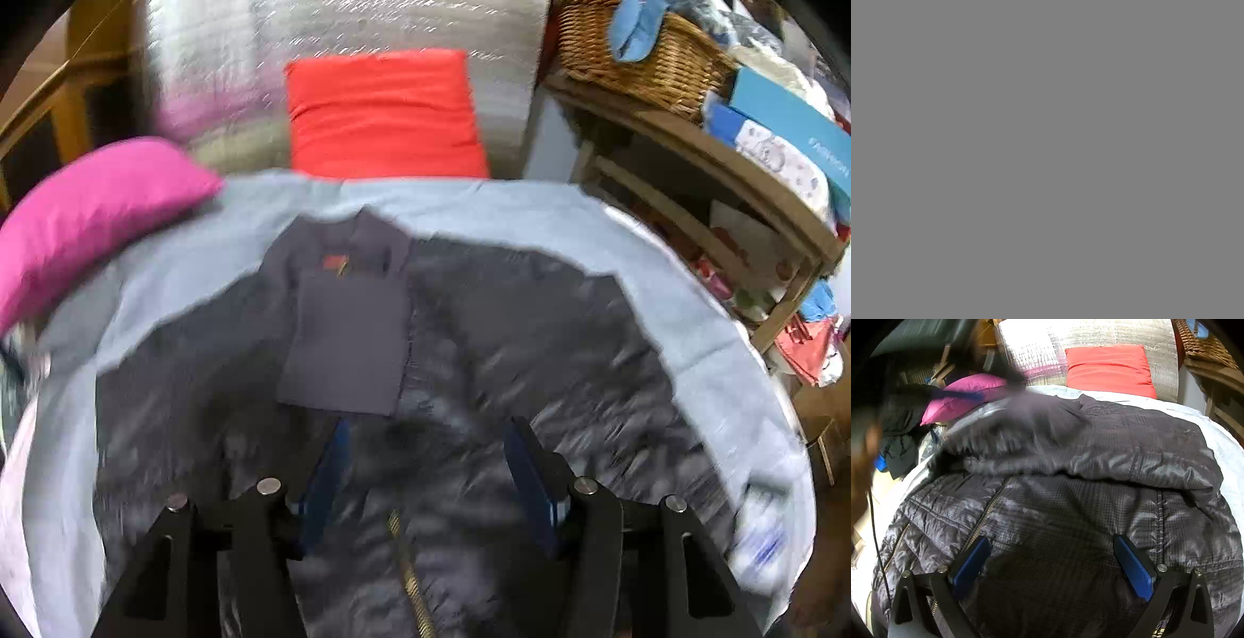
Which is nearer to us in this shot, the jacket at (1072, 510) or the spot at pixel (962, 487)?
the jacket at (1072, 510)
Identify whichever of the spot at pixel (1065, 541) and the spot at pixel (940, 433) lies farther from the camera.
The spot at pixel (940, 433) is farther.
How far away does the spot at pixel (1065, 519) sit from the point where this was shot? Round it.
Maybe 12 cm.
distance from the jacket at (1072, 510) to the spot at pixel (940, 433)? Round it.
~72 cm
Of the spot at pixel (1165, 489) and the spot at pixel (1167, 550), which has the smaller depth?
The nearer one is the spot at pixel (1167, 550).
